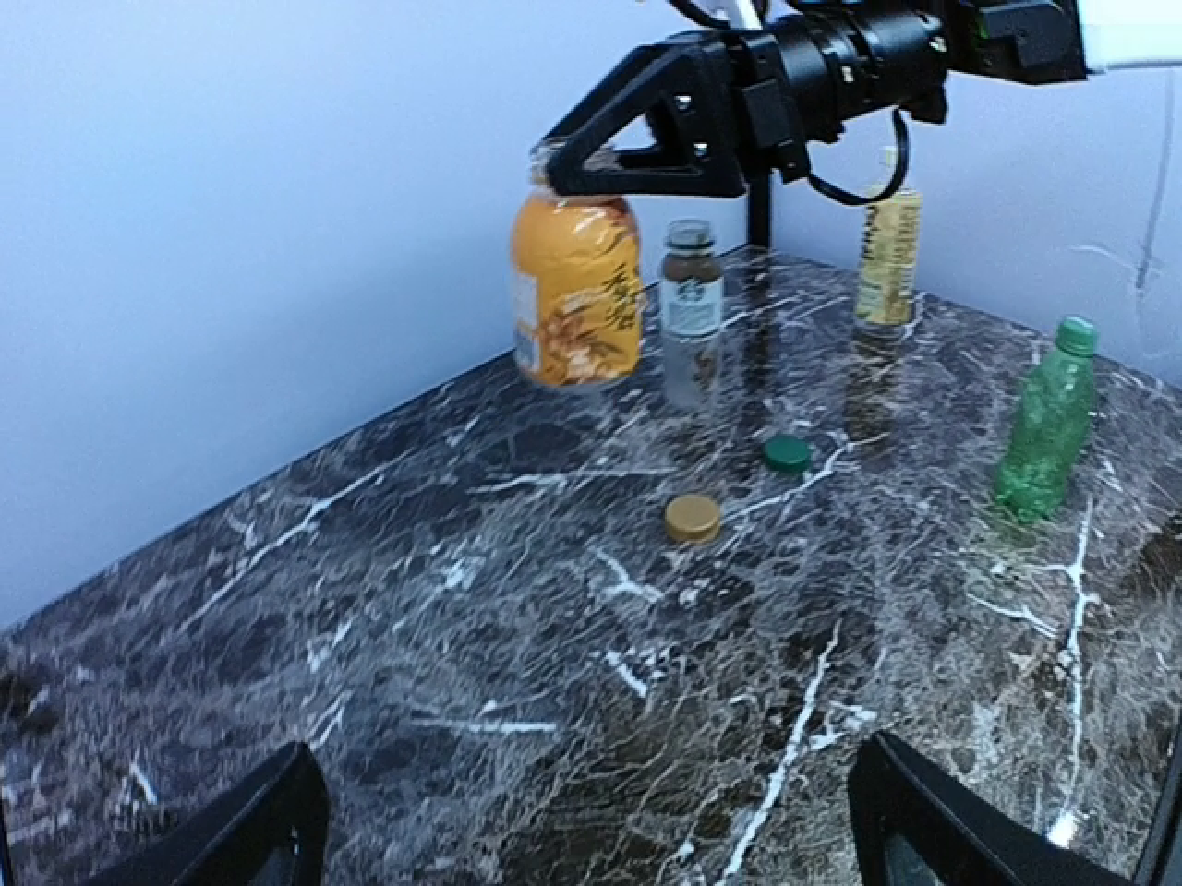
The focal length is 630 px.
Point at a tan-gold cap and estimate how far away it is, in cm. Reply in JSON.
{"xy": [691, 515], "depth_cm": 44.4}
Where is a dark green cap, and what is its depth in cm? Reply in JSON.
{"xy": [785, 453], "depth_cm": 48.9}
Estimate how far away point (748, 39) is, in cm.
20.6
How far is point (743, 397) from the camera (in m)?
0.580
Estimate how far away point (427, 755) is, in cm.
31.9
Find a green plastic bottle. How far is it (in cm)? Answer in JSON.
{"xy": [1057, 407], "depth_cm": 34.7}
